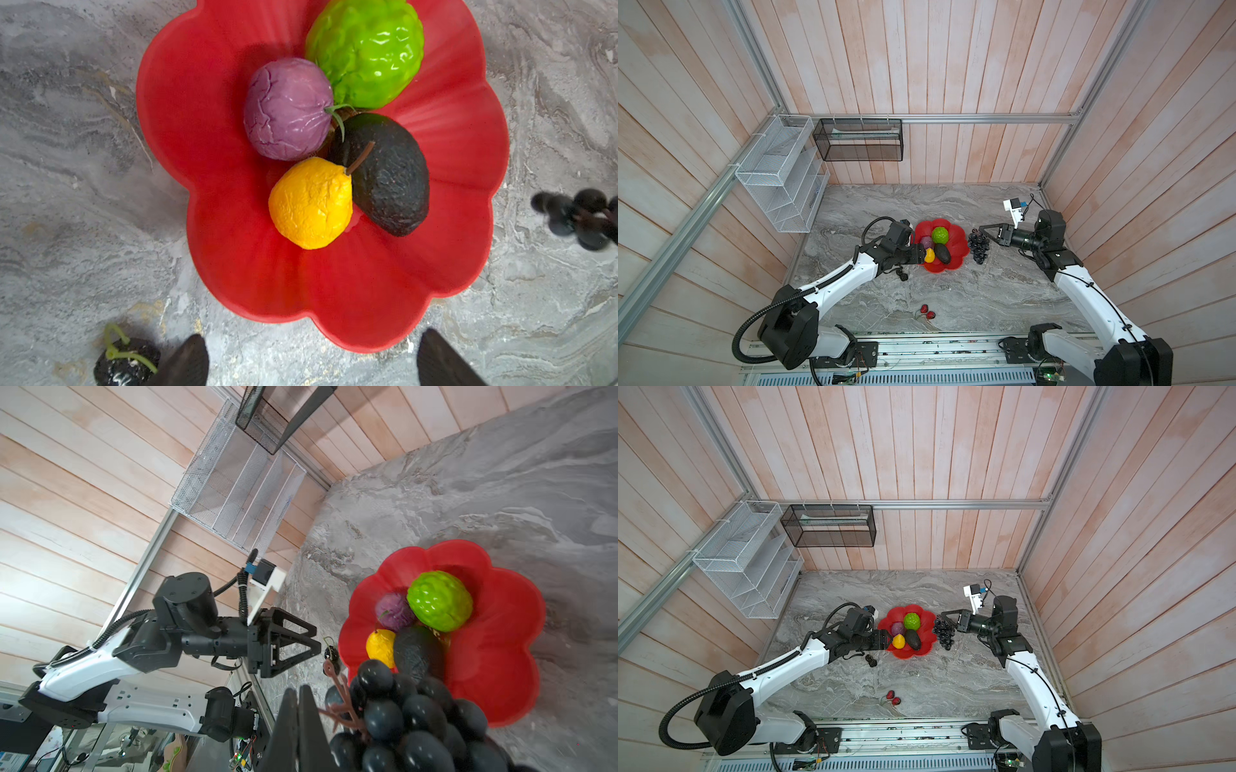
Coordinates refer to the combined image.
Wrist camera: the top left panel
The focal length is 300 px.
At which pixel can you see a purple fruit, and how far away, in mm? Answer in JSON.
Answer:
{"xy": [286, 108], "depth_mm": 159}

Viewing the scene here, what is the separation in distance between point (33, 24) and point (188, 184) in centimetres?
12.7

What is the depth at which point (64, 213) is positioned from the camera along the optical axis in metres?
0.17

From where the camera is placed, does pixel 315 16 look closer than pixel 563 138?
Yes

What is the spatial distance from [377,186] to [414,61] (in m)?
0.07

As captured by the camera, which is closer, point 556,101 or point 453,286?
point 453,286

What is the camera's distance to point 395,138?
7.27 inches

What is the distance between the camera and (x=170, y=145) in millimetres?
144

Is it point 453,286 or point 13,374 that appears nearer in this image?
point 13,374

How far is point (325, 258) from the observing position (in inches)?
8.10

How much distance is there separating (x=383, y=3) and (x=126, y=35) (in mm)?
155

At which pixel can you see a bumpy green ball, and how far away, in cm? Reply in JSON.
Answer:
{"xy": [367, 44], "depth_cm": 16.7}

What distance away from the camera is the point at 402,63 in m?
0.17

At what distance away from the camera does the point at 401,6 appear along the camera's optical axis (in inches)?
6.65

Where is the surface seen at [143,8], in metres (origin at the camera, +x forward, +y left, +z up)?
(0.182, 0.104, 0.108)

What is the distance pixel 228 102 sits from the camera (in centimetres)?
18.7

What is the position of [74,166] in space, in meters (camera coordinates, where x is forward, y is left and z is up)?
(0.167, 0.131, 0.014)

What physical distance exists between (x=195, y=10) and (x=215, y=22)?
0.046 ft

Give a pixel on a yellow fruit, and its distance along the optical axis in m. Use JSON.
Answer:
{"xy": [310, 204], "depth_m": 0.168}

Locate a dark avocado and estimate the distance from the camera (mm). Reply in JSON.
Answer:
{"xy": [392, 176], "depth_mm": 184}

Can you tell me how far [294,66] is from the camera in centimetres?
16.5
